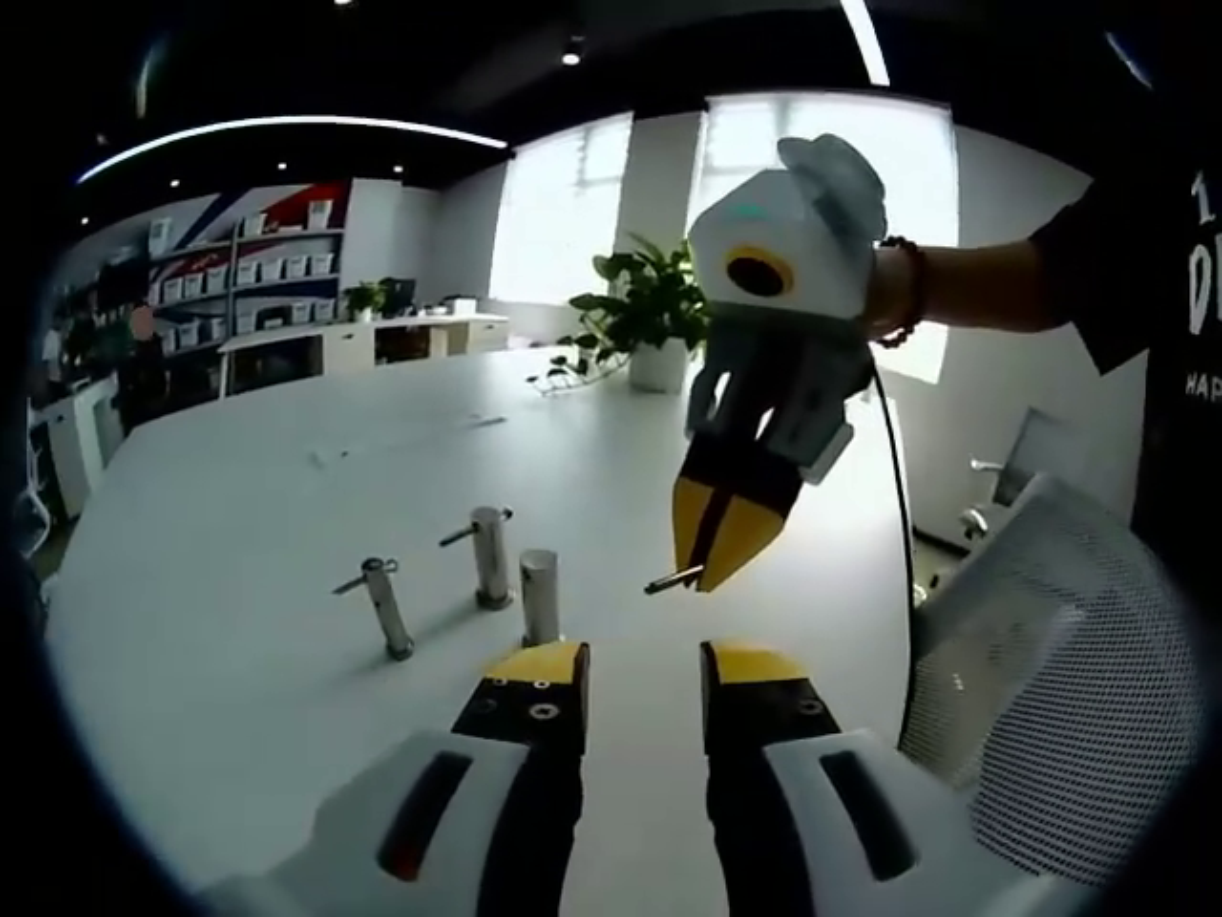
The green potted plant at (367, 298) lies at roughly 98.8 inches from the camera.
